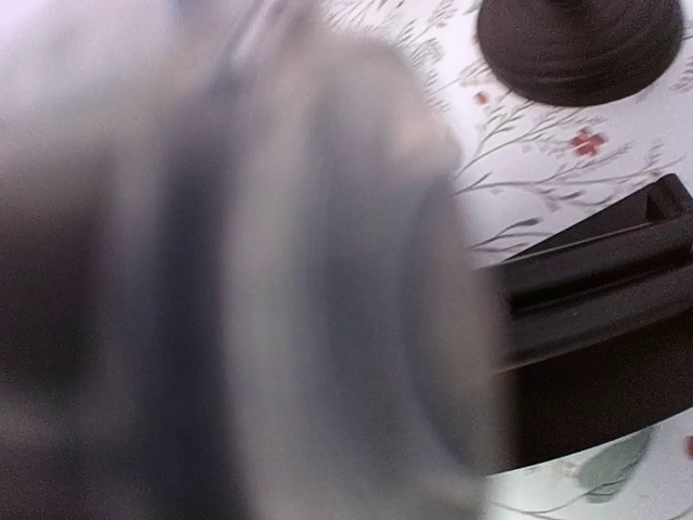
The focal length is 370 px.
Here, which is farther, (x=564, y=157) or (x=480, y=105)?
(x=480, y=105)

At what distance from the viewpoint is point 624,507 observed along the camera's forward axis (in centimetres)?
7.6

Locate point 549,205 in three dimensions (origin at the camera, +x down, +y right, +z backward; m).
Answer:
(-0.021, 0.079, -0.129)

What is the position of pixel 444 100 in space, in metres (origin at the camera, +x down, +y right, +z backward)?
(-0.087, 0.053, -0.186)

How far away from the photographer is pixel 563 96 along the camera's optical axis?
128 mm

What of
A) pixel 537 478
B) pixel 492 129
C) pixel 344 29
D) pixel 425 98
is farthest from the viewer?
pixel 344 29

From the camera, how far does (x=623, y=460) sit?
0.083 metres

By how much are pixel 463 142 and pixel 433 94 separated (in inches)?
1.74

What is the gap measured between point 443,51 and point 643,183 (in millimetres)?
146

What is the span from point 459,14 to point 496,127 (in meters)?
0.102

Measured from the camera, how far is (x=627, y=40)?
0.100 metres

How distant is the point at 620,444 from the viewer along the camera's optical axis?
8.6 centimetres

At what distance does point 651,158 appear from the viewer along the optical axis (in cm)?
10.0

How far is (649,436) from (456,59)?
205mm

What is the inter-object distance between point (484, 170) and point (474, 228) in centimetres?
2.8

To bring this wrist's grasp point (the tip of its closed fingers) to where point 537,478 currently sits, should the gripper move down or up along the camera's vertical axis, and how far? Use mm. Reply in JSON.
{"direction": "down", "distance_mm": 25}

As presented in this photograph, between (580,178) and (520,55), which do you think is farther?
(520,55)

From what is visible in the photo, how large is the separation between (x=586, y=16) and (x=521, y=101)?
2.10 inches

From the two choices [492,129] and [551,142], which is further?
[492,129]

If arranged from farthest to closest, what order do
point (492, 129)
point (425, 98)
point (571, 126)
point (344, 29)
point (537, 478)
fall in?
point (344, 29), point (425, 98), point (492, 129), point (571, 126), point (537, 478)

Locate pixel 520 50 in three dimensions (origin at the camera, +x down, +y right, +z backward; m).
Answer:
(-0.097, 0.081, -0.141)

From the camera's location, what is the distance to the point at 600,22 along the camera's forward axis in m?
0.110

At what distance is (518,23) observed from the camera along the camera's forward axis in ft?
0.471

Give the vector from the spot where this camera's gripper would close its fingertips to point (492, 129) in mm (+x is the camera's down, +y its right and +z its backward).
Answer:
(-113, 67, -65)

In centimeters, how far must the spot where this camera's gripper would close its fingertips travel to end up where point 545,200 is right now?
11.4

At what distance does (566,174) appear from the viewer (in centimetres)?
12.6
